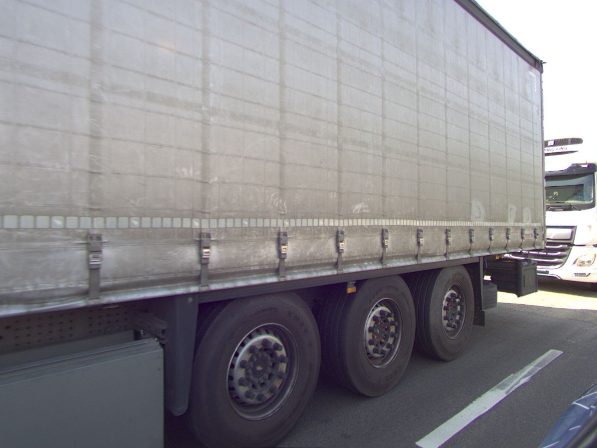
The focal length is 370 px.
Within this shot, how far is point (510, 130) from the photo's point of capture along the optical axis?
507 centimetres

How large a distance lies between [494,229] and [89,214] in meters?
4.40

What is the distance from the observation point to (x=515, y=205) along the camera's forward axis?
5189mm

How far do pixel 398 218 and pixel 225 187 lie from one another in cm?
164

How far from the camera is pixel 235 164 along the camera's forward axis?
2.22 meters

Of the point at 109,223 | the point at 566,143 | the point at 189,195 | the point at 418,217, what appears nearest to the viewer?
the point at 109,223

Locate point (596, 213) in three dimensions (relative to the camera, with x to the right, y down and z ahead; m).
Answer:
(6.30, -0.22, 8.05)

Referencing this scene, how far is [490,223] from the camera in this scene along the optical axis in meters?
4.43

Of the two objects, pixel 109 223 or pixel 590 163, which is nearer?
pixel 109 223

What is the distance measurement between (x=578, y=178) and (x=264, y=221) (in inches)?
408

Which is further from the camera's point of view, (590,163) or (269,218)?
(590,163)

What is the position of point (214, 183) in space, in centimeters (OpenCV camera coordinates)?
(-48, -22, 208)

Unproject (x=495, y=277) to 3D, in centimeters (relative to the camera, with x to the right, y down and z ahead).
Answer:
(300, 79, 578)

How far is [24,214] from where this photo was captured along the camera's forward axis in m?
1.44

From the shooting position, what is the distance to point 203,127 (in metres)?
2.06

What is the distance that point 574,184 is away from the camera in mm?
9621

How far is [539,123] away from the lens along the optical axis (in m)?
5.74

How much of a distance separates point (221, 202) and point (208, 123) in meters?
0.44

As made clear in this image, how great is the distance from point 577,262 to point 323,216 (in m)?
8.28

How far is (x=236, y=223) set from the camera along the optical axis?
6.78 feet

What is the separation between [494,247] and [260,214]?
3.70 meters

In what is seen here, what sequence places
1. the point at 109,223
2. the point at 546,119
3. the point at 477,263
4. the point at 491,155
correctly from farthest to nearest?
the point at 546,119 > the point at 477,263 > the point at 491,155 > the point at 109,223

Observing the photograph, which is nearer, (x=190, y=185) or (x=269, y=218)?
(x=190, y=185)
